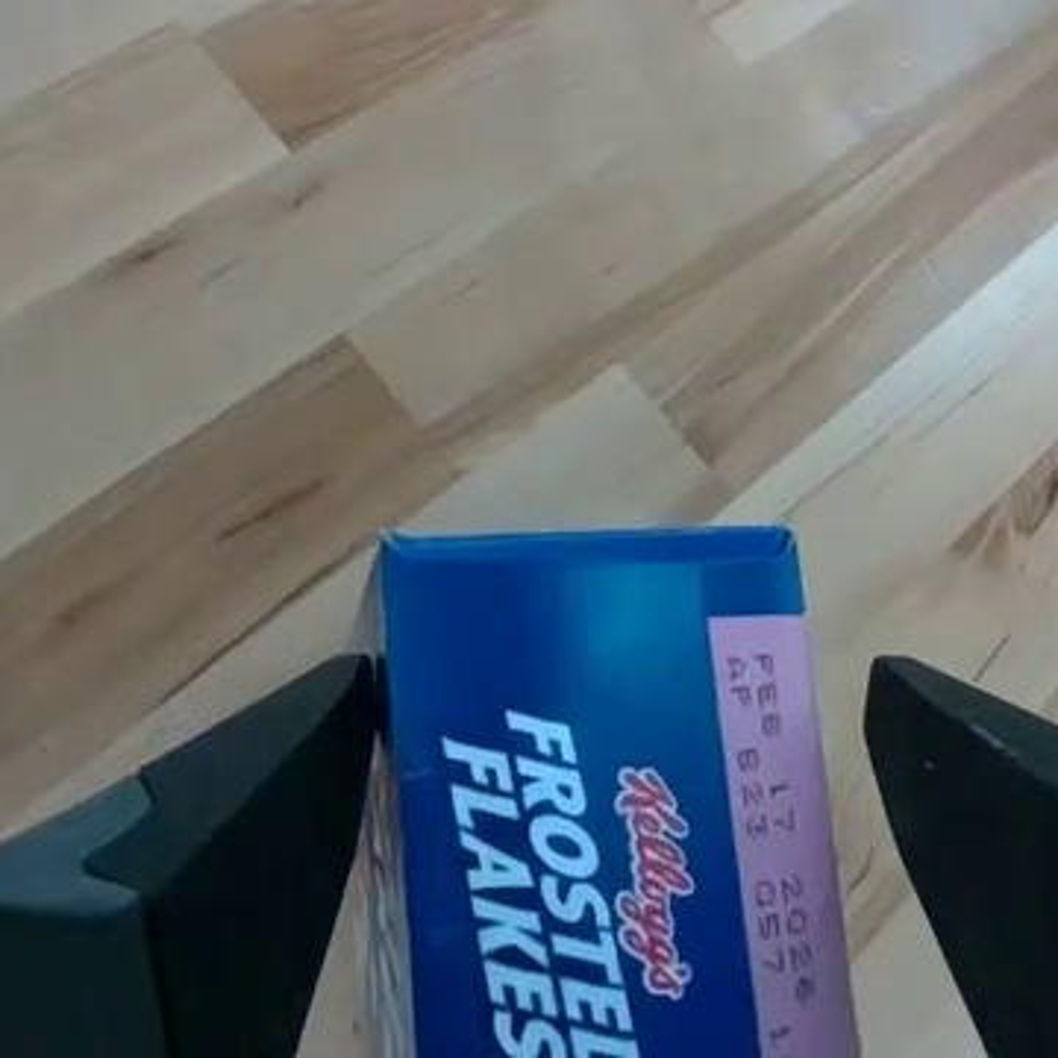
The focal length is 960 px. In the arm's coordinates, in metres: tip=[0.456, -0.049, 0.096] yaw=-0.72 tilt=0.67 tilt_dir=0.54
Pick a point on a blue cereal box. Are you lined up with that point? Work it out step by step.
Blue cereal box: pixel (603, 847)
Where the gripper would land if lowered straight down: (634, 702)
Offset right in the image ≈ -0.009 m
Offset up in the image ≈ -0.015 m
Image right, in the arm's axes = (cos(yaw), sin(yaw)) = (cos(-0.72), sin(-0.72)) = (0.752, -0.659)
Image up, in the arm's axes = (-sin(yaw), cos(yaw)) = (0.659, 0.752)
Move = offset right * image right + offset up * image up = -0.009 * (0.752, -0.659) + (-0.015) * (0.659, 0.752) = (-0.017, -0.005) m
Target = tip + move = (0.456, -0.049) + (-0.017, -0.005) = (0.439, -0.054) m
Distance to move = sqrt((-0.017)^2 + (-0.005)^2) = 0.018 m
Lined up (within 0.02 m)? 0.018 < 0.02, so yes
